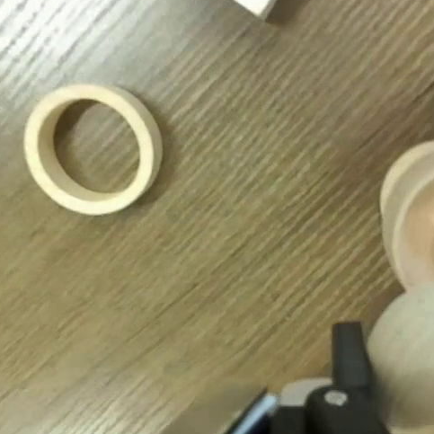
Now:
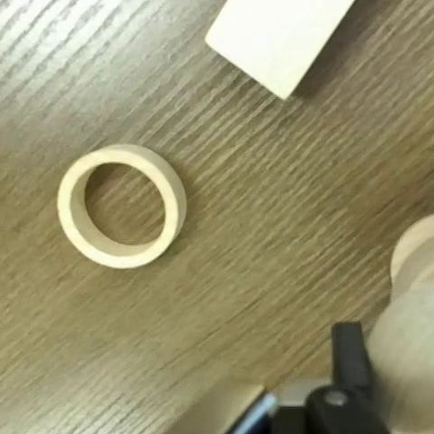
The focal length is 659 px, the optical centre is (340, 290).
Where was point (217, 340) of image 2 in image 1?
[202, 291]
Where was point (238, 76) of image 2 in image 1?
[210, 3]
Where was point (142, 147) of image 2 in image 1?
[112, 84]
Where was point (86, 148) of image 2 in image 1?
[53, 86]
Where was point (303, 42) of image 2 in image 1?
out of view
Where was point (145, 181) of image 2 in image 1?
[118, 119]
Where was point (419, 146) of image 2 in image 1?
[403, 70]
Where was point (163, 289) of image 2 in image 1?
[142, 239]
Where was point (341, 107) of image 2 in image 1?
[320, 32]
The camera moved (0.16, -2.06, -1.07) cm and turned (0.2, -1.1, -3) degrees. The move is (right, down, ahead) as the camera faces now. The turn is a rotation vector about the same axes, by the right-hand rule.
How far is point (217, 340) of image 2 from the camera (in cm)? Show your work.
In image 1: (202, 291)
Lens distortion: small
Corrected for the turn = (202, 291) rotated by (-0.2, 1.1, 3) degrees = (215, 286)
Disparity in y = 286 − 340 = -54 px
Pixels from centre = 286 − 290 = -4 px
Depth = (focal length × move down − pixels from centre × move ahead) / disparity = (659 × (-2.06) − (-4) × (-1.07)) / (-54) = (-1357.54 − 4.28) / (-54) = -1361.82 / (-54) = 25.2 cm
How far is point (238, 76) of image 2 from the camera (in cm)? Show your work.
In image 1: (210, 3)
Lens distortion: small
Corrected for the turn = (210, 3) rotated by (-0.2, 1.1, 3) degrees = (238, 1)
Disparity in y = 1 − 76 = -75 px
Pixels from centre = 1 − 290 = -289 px
Depth = (focal length × move down − pixels from centre × move ahead) / disparity = (659 × (-2.06) − (-289) × (-1.07)) / (-75) = (-1357.54 − 309.23) / (-75) = -1666.77 / (-75) = 22.2 cm
